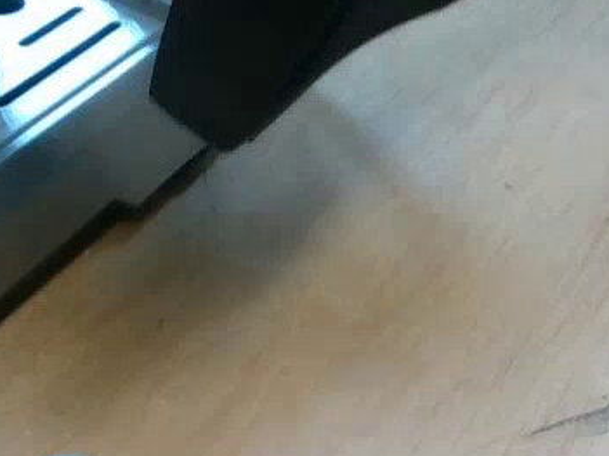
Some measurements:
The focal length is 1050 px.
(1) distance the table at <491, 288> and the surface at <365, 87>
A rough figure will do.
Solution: Roughly 14 cm.
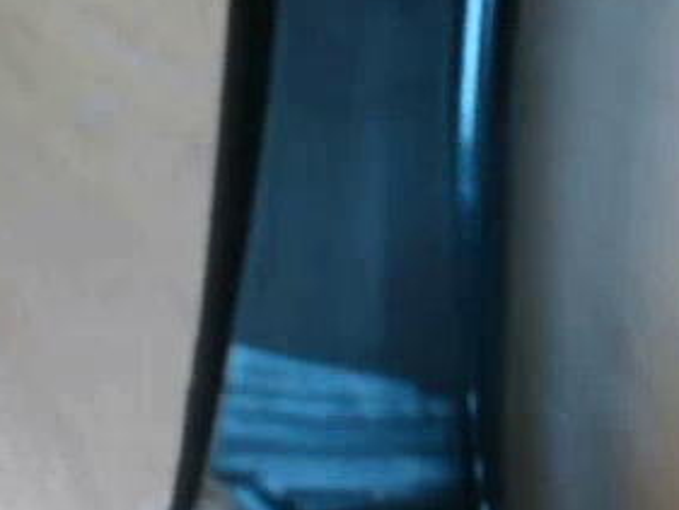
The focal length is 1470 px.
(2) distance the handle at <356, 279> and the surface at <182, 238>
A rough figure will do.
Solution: Roughly 4 cm.
